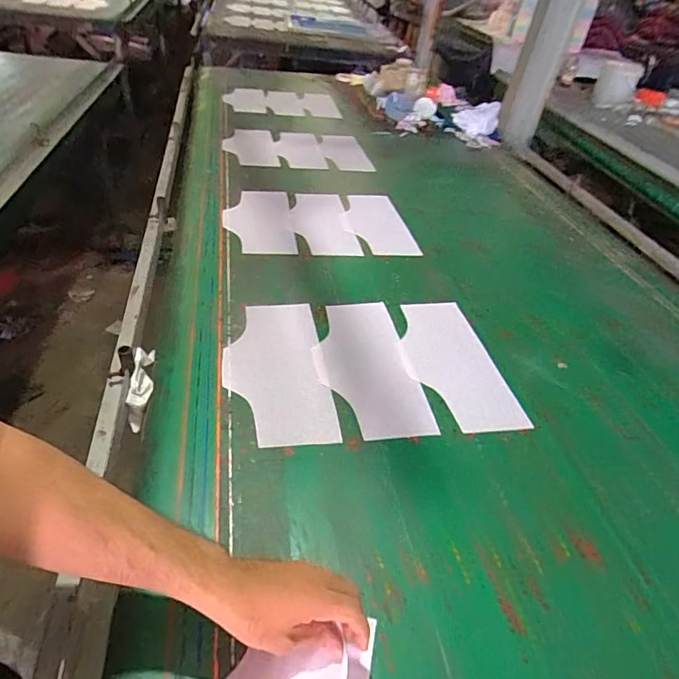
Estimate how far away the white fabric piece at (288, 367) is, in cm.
77.3
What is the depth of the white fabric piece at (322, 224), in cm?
117.8
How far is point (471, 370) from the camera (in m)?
0.82
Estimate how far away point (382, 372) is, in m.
0.79
